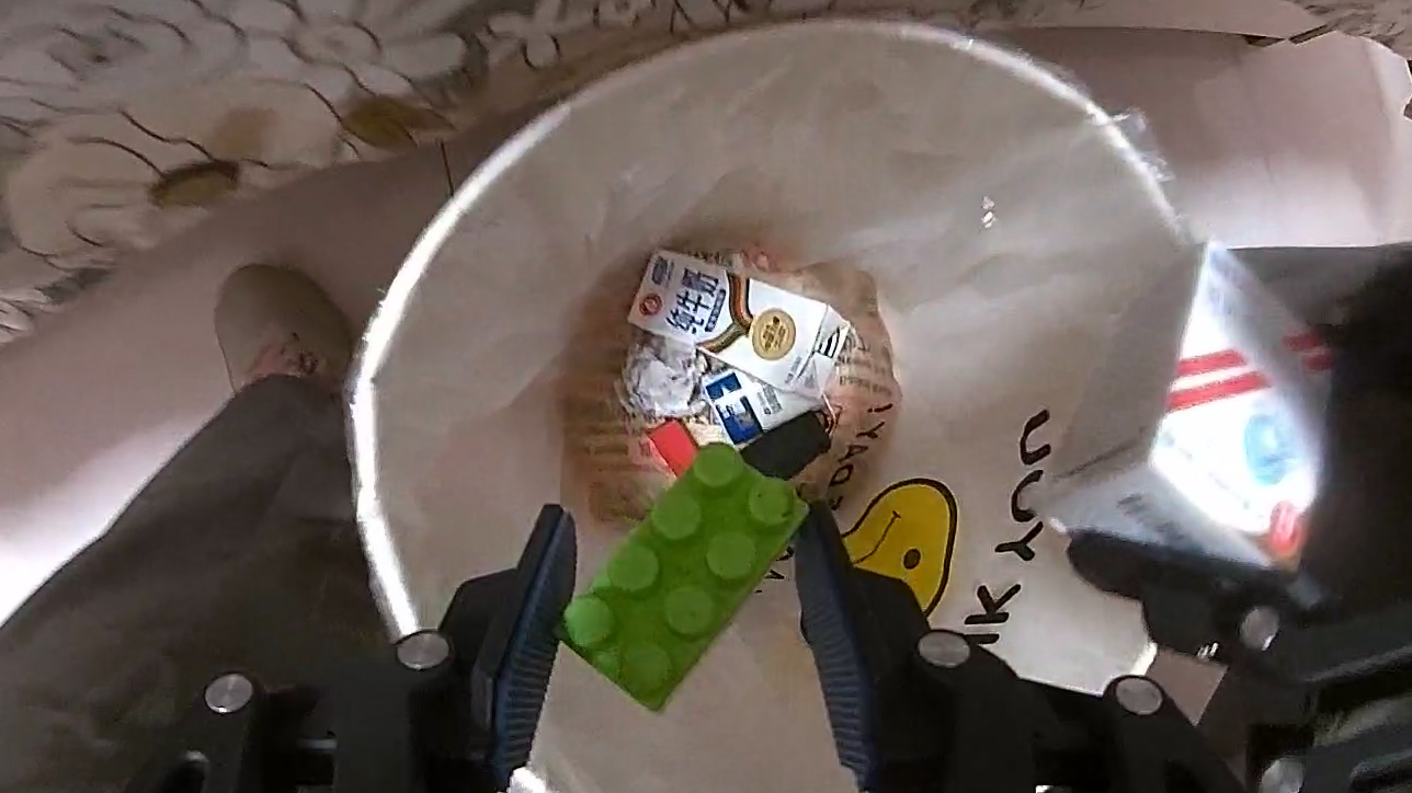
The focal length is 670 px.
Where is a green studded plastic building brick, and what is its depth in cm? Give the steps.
Location: (680, 577)
Edges: (634, 532), (736, 610)
Span in pixels = √((736 - 634)² + (610 - 532)²) = 128 px
Real span ≈ 2.0 cm
Distance from the camera = focal length × real span / span in pixels = 670 × 2.0 / 128 = 10.5 cm
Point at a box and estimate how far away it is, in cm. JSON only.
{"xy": [1191, 444], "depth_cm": 8.7}
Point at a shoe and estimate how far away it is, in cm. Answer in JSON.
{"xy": [277, 325], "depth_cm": 35.5}
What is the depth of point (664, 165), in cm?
21.1
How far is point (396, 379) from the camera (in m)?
0.147
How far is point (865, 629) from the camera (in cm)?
8.2
